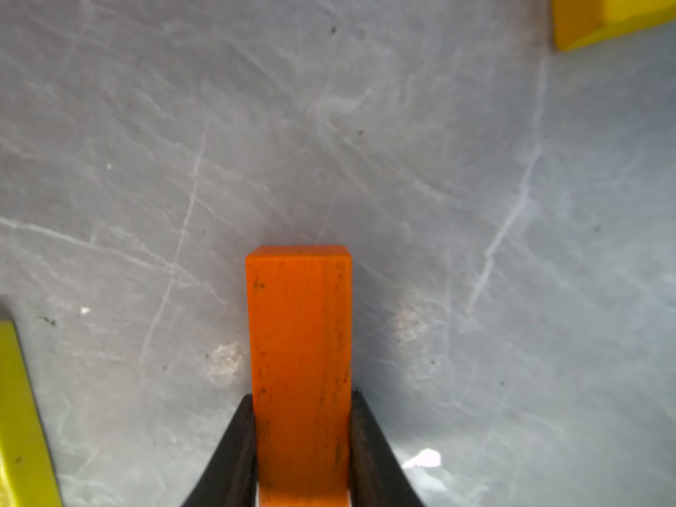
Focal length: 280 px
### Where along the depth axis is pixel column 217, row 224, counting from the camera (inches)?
It's about 3.4 in away.

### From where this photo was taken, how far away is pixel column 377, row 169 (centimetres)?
The camera is 8.6 cm from pixel column 377, row 169.

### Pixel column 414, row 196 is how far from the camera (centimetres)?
Depth: 8.8 cm.

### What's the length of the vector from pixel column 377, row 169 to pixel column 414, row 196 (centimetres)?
Around 1.4 cm.

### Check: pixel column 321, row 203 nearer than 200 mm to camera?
Yes.

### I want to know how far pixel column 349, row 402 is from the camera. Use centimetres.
About 8.2 cm from the camera.

